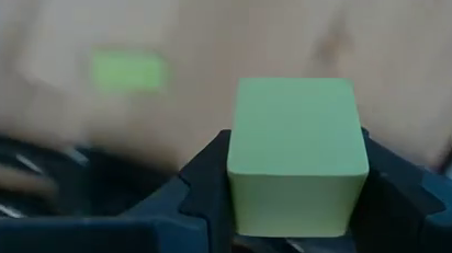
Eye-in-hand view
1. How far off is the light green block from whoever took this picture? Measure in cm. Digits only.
7.8
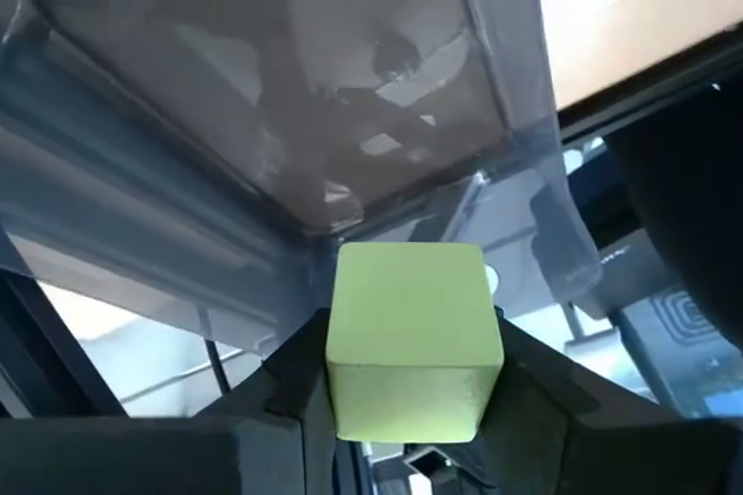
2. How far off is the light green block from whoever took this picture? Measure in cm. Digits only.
7.8
